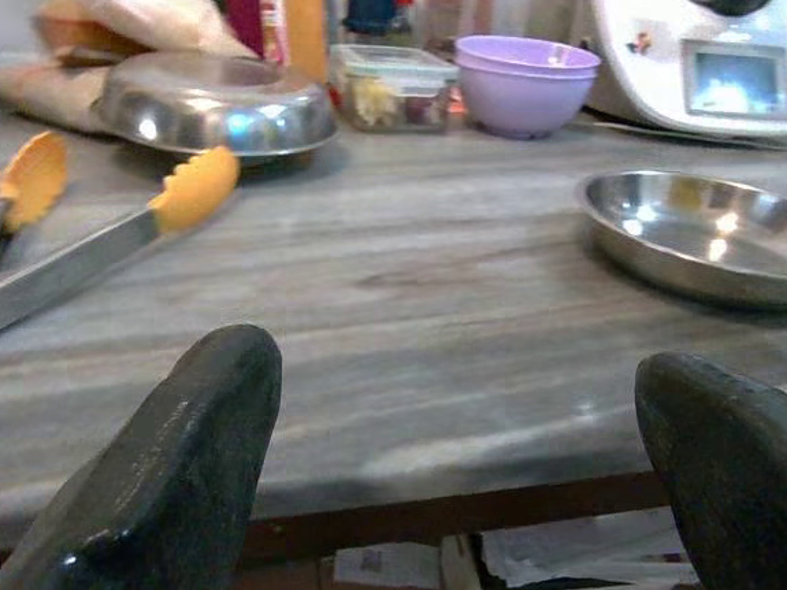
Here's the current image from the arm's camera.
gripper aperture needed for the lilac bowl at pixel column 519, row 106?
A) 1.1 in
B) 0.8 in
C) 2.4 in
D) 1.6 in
C)
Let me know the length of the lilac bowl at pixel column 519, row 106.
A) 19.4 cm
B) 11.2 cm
B)
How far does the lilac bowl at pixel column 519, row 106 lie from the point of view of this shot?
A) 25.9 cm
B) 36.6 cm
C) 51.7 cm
C)
